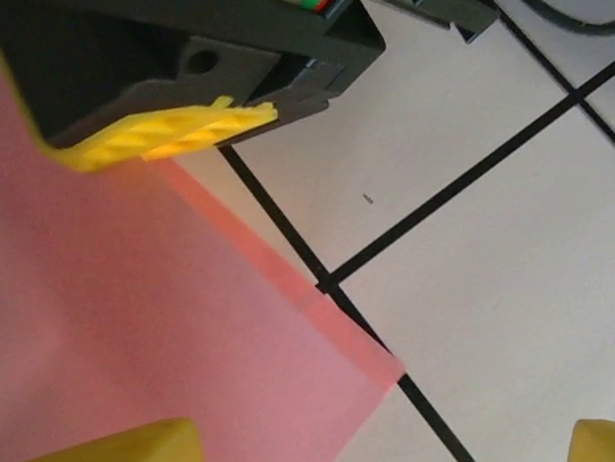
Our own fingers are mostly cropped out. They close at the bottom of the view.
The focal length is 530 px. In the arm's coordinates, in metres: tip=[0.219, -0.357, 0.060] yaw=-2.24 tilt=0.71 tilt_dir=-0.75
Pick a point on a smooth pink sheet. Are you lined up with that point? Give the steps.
Smooth pink sheet: at (121, 305)
Going straight down, the gripper lands at: (368, 424)
Offset right in the picture ~ -0.070 m
Offset up in the picture ~ 0.032 m
Picture right, in the arm's axes = (cos(yaw), sin(yaw)) = (cos(-2.24), sin(-2.24)) = (-0.620, -0.784)
Picture up, in the arm's axes = (-sin(yaw), cos(yaw)) = (0.784, -0.620)
Move = offset right * picture right + offset up * picture up = -0.070 * (-0.620, -0.784) + 0.032 * (0.784, -0.620) = (0.068, 0.035) m
New position = tip + move = (0.219, -0.357) + (0.068, 0.035) = (0.287, -0.322) m
Distance to move = sqrt(0.068**2 + 0.035**2) = 0.076 m
Lined up (within 0.02 m)? 0.076 >= 0.02, so no
